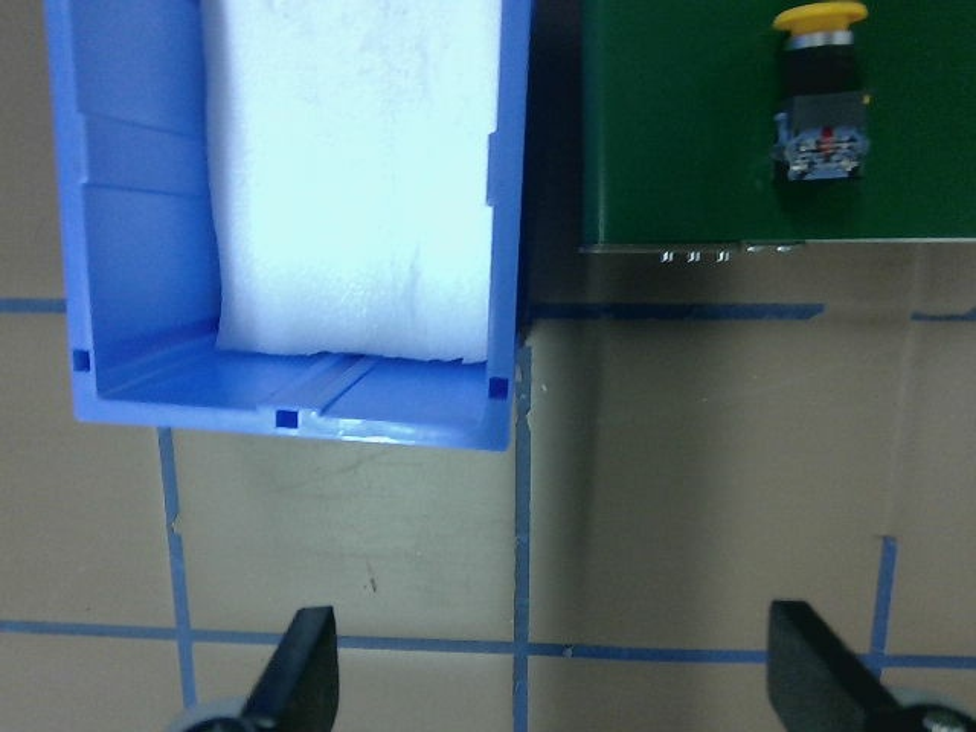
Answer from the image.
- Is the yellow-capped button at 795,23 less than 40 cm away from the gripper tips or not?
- Yes.
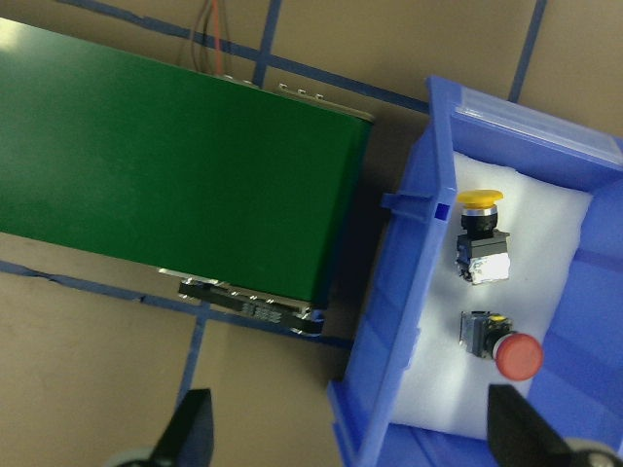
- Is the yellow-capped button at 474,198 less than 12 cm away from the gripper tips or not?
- No.
